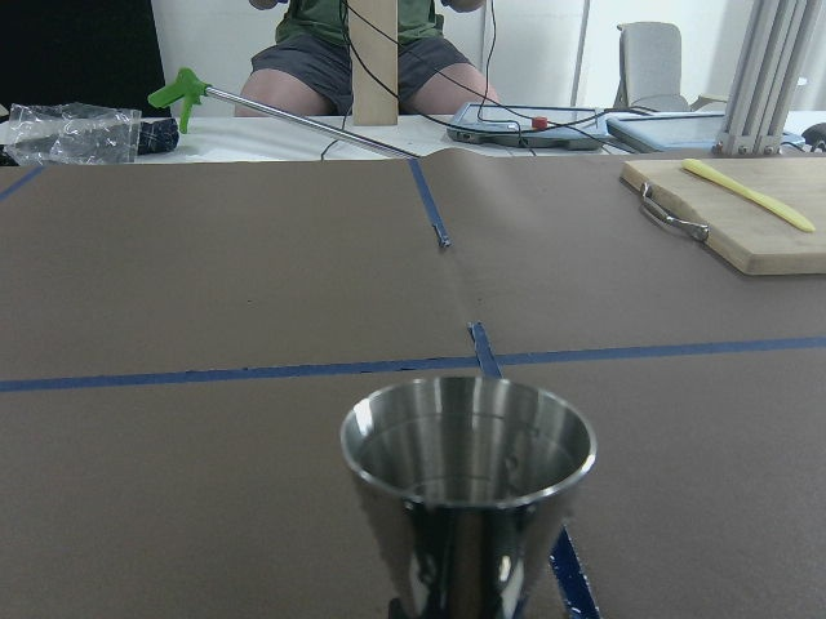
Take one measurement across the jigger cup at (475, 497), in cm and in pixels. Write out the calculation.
True size: about 5.3 cm
Opposite edges: (360, 497), (571, 497)
Apparent size = 571 - 360 = 211 px
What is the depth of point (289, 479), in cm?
26.3
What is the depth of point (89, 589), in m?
0.216
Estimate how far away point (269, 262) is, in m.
0.453
